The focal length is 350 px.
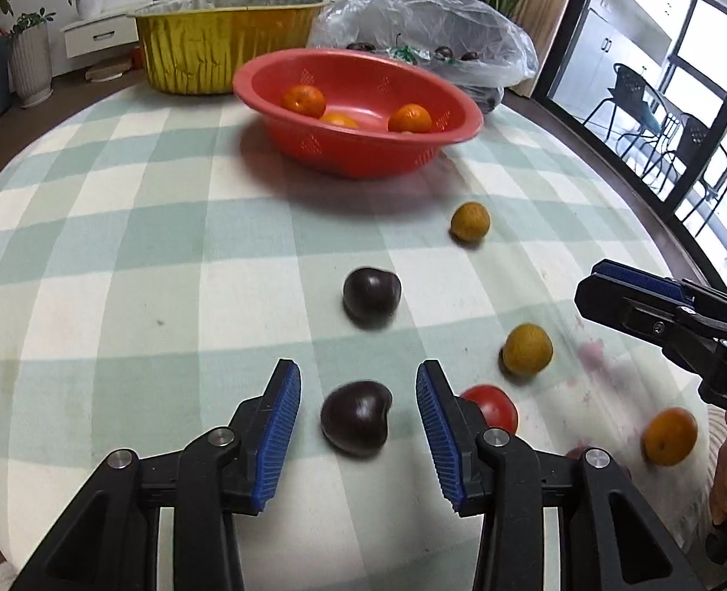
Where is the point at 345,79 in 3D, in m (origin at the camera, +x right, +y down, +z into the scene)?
(-0.017, -0.214, 0.299)

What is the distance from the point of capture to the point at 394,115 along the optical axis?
0.884ft

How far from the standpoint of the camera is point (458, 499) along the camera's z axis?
0.069 m

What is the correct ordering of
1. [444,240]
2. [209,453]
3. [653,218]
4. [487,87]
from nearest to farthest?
[209,453] → [444,240] → [487,87] → [653,218]

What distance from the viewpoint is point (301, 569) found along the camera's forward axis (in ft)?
0.330

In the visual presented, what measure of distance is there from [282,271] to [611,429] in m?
0.216

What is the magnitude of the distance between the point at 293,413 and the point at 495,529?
78 millimetres

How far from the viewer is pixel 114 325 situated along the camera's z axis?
5.59 inches

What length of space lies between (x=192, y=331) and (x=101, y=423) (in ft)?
0.210

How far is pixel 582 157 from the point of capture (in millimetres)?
1802

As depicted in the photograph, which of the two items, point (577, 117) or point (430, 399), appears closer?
point (430, 399)

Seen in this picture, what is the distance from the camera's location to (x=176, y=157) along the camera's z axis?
8.94 inches

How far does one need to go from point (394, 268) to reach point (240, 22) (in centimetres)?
27.1

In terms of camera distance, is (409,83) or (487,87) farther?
(487,87)

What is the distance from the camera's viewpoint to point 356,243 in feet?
0.679

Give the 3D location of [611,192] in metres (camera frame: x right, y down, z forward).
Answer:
(0.333, -0.134, 0.367)

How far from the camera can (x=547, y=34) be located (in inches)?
67.57

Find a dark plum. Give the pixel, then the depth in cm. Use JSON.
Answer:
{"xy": [355, 416], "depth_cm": 12.3}

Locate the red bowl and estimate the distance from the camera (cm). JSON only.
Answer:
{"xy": [442, 88], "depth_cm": 27.5}
